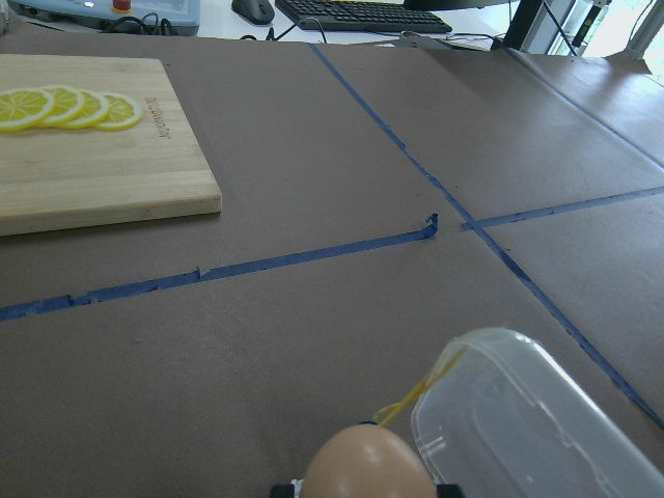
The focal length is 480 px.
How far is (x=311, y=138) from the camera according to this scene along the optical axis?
51.0cm

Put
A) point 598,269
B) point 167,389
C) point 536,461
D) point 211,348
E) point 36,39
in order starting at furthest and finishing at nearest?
point 36,39
point 598,269
point 211,348
point 167,389
point 536,461

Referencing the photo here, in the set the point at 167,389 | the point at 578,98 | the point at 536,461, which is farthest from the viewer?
the point at 578,98

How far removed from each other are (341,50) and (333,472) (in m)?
0.669

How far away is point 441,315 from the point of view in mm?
368

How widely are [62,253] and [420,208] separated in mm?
304

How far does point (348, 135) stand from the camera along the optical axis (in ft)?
1.749

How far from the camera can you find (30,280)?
303 mm

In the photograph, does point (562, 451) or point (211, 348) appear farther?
point (211, 348)

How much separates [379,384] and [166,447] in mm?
132

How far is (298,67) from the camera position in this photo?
0.630 m

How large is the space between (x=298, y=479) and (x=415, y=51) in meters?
0.713

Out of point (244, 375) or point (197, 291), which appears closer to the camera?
point (244, 375)

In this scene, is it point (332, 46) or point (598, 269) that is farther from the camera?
point (332, 46)

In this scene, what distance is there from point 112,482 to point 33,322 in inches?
4.37

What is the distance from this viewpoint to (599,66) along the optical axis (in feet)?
3.269

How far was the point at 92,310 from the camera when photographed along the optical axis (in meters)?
0.298

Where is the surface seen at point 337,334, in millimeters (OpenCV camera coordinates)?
(4, 57, 331)

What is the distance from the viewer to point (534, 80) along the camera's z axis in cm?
82.9

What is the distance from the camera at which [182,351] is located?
293mm

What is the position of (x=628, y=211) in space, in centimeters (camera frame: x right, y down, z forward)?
(34.7, -4.8, 56.5)

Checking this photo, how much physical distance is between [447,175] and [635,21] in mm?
851

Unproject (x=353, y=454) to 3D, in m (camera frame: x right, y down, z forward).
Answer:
(0.007, 0.067, 0.159)
